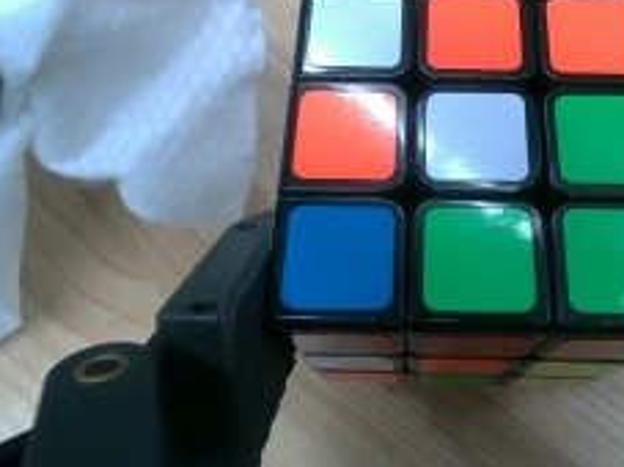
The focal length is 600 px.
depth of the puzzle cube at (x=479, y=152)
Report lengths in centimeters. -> 7
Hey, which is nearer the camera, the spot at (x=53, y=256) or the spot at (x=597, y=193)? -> spot at (x=597, y=193)
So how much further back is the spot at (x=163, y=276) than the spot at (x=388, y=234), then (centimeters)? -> 10
